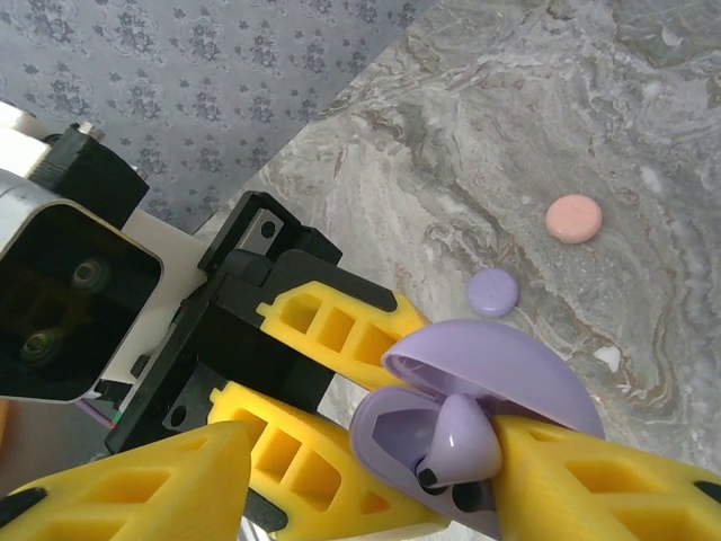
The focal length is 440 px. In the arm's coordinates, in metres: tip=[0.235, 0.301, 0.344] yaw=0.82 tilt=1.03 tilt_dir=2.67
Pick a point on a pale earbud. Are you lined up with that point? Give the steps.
Pale earbud: pixel (464, 453)
Spot straight below the gripper: (368, 438)
Offset right in the picture: about 0.020 m
Offset up in the picture: about -0.005 m
Picture right, in the arm's axes = (cos(yaw), sin(yaw)) = (cos(0.82), sin(0.82)) = (0.682, 0.731)
Picture up, in the arm's axes = (-sin(yaw), cos(yaw)) = (-0.731, 0.682)
Move = offset right * picture right + offset up * picture up = 0.020 * (0.682, 0.731) + (-0.005) * (-0.731, 0.682) = (0.017, 0.011) m
Goal = tip + move = (0.235, 0.301) + (0.017, 0.011) = (0.252, 0.312) m
Distance to move = sqrt(0.017^2 + 0.011^2) = 0.02025 m
Lined up (within 0.02 m)? 0.02025 >= 0.02, so no
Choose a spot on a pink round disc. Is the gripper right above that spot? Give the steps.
Pink round disc: pixel (575, 214)
Spot straight below the gripper: (368, 438)
Offset right in the picture: about 0.085 m
Offset up in the picture: about 0.237 m
Picture right, in the arm's axes = (cos(yaw), sin(yaw)) = (cos(0.82), sin(0.82)) = (0.682, 0.731)
Picture up, in the arm's axes = (-sin(yaw), cos(yaw)) = (-0.731, 0.682)
Move = offset right * picture right + offset up * picture up = 0.085 * (0.682, 0.731) + 0.237 * (-0.731, 0.682) = (-0.115, 0.224) m
Goal = tip + move = (0.235, 0.301) + (-0.115, 0.224) = (0.120, 0.525) m
Distance to move = sqrt((-0.115)^2 + 0.224^2) = 0.252 m
Lined up (within 0.02 m)? 0.252 >= 0.02, so no
